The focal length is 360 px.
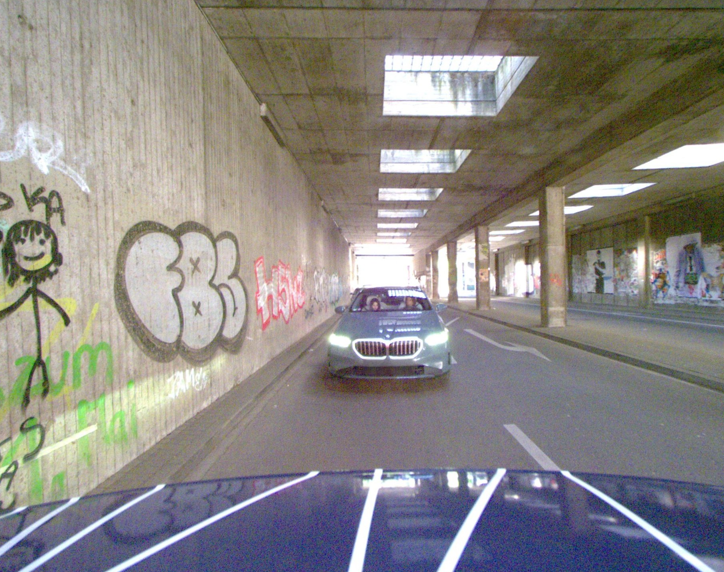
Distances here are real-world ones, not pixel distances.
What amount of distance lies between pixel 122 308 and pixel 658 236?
21030 mm

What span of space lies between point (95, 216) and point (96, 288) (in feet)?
1.82

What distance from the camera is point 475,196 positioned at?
13.4m

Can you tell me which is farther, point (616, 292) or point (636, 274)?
point (616, 292)

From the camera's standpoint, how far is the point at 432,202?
14.7 m

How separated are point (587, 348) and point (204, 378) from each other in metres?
7.52

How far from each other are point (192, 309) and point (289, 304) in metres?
4.80

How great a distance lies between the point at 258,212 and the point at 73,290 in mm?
4396

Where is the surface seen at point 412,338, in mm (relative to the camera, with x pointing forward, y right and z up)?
(5289, 743, -766)

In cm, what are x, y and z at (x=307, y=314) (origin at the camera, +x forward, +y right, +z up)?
(1134, -167, -89)

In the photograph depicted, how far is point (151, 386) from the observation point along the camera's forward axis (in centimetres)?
352

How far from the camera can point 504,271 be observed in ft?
122

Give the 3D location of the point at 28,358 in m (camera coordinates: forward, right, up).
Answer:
(2.33, -2.04, -0.45)

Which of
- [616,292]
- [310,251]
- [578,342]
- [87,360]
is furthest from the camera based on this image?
[616,292]

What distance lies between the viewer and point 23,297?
229 cm

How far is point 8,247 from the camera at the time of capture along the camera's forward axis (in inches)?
87.7

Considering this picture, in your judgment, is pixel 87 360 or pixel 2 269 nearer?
pixel 2 269

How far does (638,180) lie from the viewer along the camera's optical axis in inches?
458

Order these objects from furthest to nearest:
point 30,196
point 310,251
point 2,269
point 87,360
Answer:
point 310,251
point 87,360
point 30,196
point 2,269

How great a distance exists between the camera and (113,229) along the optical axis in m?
3.09

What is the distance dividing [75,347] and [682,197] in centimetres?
2001

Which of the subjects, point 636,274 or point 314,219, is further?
point 636,274

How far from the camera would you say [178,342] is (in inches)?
158
